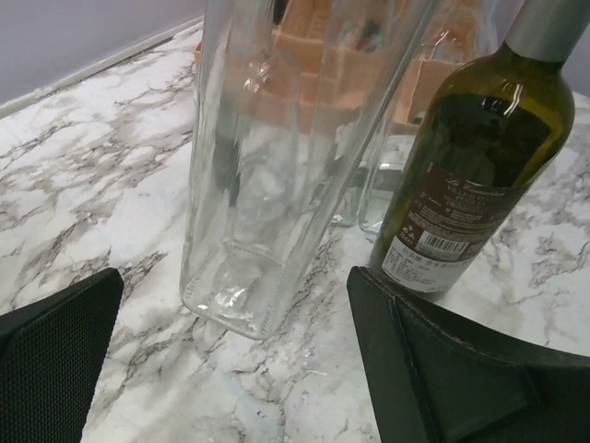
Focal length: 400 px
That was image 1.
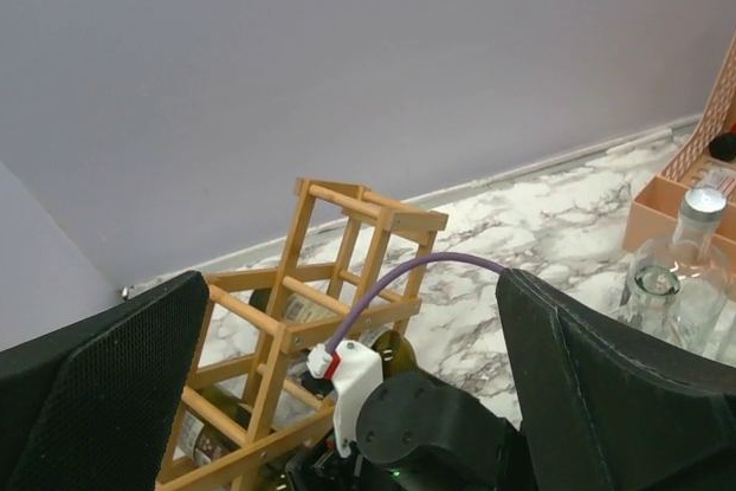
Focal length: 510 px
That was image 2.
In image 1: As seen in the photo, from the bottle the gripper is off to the left.
